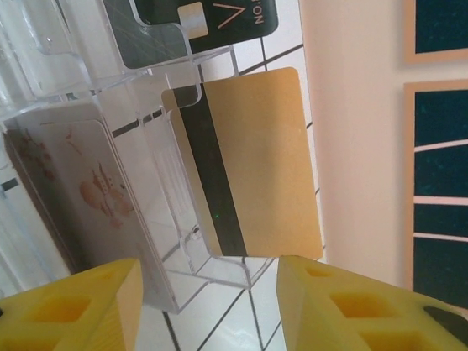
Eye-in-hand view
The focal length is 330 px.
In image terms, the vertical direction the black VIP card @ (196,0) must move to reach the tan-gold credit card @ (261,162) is down.
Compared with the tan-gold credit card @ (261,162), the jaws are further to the left in the image.
